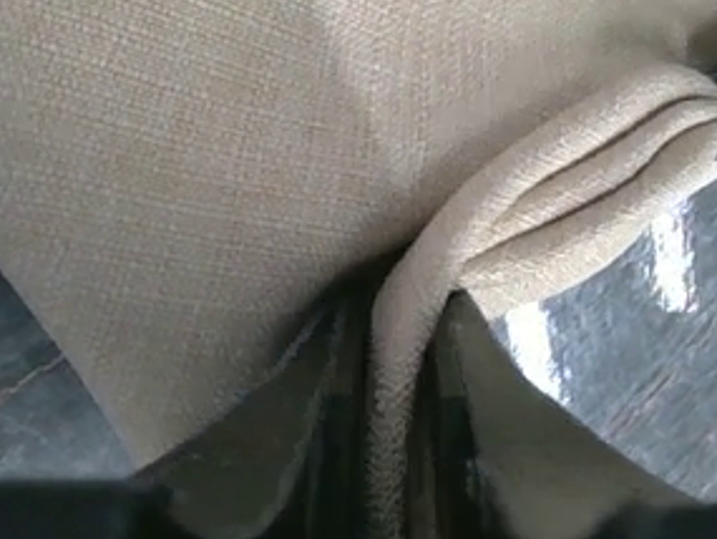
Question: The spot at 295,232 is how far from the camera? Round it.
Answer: 5in

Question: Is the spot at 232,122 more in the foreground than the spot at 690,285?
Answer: yes

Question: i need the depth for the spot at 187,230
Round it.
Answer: 5in

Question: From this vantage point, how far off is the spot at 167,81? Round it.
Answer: 5in

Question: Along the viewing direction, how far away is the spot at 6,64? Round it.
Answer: 4in

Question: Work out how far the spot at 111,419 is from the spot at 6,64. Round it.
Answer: 2in

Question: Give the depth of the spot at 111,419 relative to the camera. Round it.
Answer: 6in

